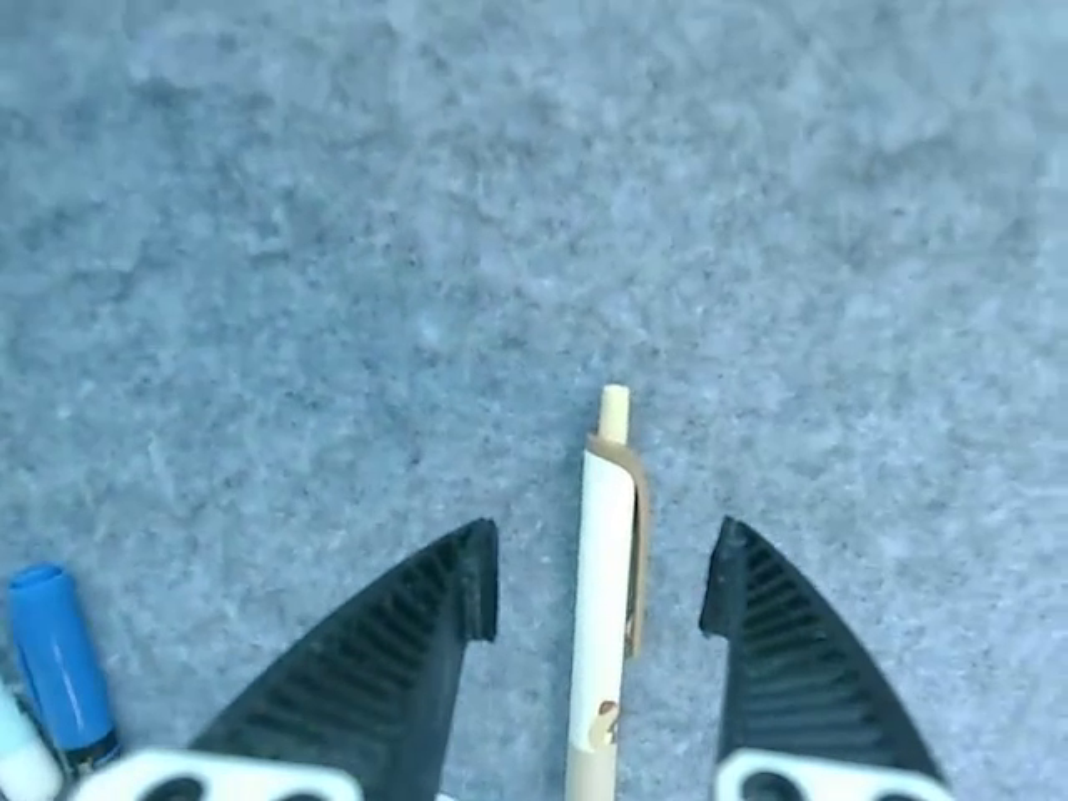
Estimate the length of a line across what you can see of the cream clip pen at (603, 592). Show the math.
True span ≈ 1.4 cm
Edge pixels: (575, 591), (642, 595)
Span in pixels = sqrt((642 - 575)^2 + (595 - 591)^2) = 67 px
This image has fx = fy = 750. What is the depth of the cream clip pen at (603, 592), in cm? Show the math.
Distance = focal length * true span / span in pixels = 750 * 1.4 / 67 = 15.7 cm
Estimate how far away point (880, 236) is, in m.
0.146
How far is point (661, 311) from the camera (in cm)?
15.0
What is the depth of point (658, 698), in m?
0.166
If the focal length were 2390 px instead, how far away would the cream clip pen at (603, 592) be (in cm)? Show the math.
Distance = focal length * true span / span in pixels = 2390 * 1.4 / 67 = 49.9 cm
